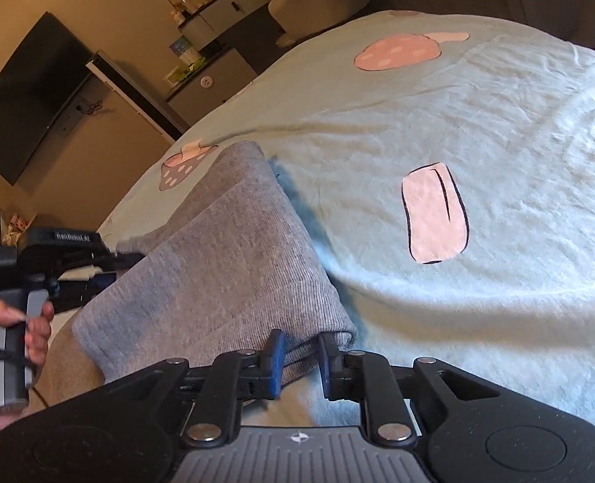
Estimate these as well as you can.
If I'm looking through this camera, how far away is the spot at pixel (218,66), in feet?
4.3 ft

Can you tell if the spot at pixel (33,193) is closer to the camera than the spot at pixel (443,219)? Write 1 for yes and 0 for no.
0

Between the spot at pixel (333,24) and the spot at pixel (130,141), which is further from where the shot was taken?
the spot at pixel (130,141)

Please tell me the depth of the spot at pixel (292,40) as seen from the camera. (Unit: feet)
4.2 ft

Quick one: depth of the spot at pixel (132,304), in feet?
0.7 ft

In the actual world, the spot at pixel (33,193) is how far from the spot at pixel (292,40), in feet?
6.3 ft

